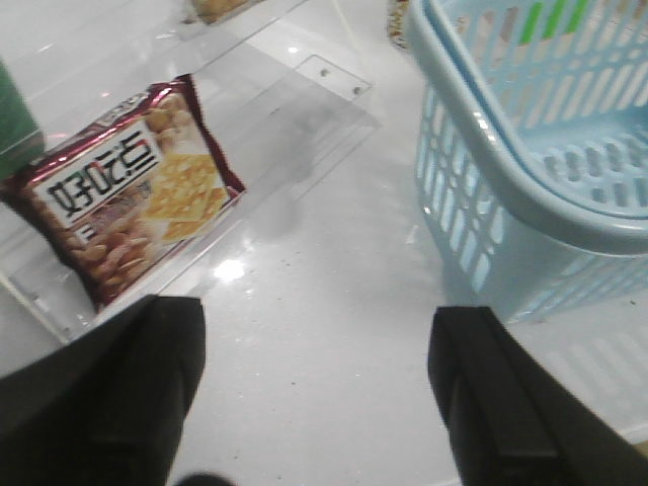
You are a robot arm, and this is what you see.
Reading this photo left to right like a line of text, which comes first, the maroon-edged cracker packet seen at (143, 181) or the green bottle seen at (21, 137)?
(A) the green bottle (B) the maroon-edged cracker packet
-> A
Would the maroon-edged cracker packet seen at (143, 181) be on the right or left hand side of a person looking over the camera's shoulder?
(A) left (B) right
-> A
